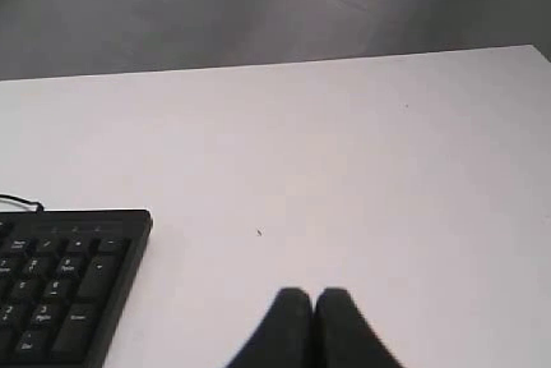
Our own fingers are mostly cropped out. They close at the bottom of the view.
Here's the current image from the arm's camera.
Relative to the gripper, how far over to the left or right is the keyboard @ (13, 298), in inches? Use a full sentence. The off-center distance of the keyboard @ (13, 298) from the gripper centerline is 5.9 in left.
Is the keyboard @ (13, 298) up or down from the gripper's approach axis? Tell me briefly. It's down in the gripper's frame.
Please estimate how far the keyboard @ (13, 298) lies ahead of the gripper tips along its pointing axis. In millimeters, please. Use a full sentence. In the pointing direction, the distance still to close between the jaws and the keyboard @ (13, 298) is 186 mm.
